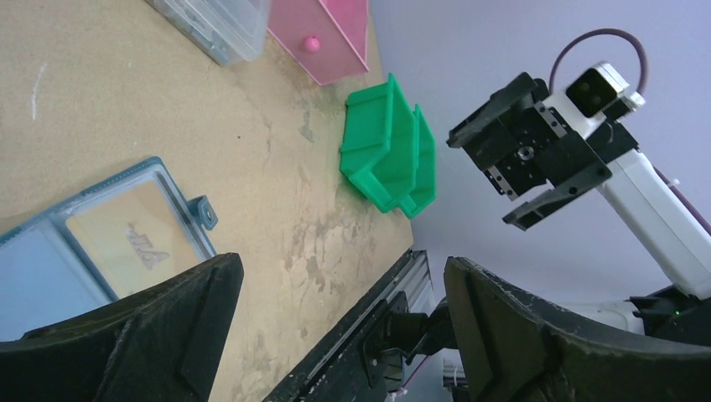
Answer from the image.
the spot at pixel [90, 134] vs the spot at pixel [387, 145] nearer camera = The spot at pixel [90, 134]
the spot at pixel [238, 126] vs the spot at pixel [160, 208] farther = The spot at pixel [238, 126]
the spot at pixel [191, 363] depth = 10 centimeters
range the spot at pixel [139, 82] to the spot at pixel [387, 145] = 31 centimeters
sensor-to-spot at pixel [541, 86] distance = 42 centimeters
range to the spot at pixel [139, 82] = 26 centimeters
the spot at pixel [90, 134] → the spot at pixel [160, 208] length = 6 centimeters
